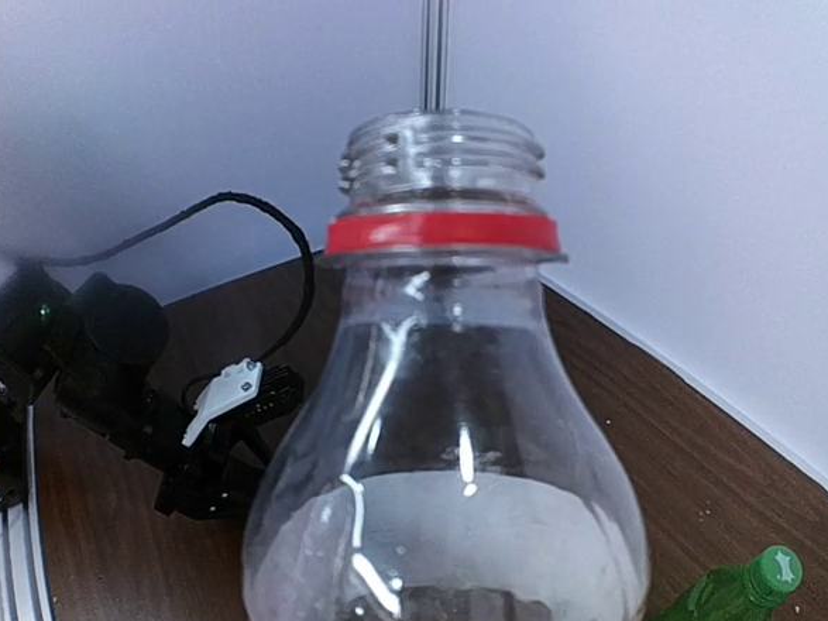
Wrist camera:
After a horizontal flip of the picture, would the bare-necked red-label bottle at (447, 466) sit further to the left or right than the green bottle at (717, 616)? right
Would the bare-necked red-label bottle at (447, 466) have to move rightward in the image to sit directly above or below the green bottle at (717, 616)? yes
